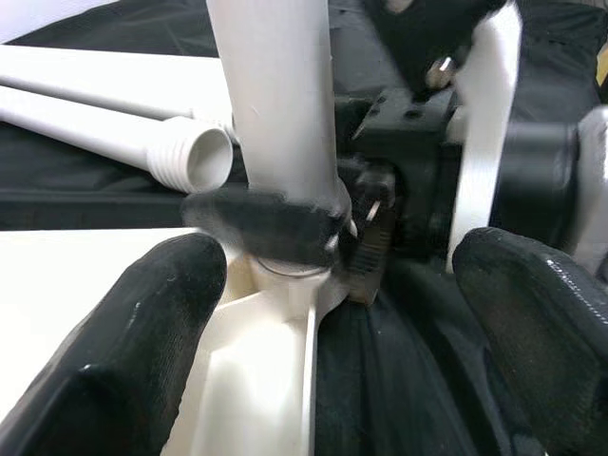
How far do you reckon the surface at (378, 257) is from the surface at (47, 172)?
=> The estimated distance from the surface at (47, 172) to the surface at (378, 257) is 26.5 cm.
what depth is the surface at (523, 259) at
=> The surface at (523, 259) lies at roughly 7.1 cm from the camera.
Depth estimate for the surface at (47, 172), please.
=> The surface at (47, 172) appears at a camera distance of 28.3 cm.
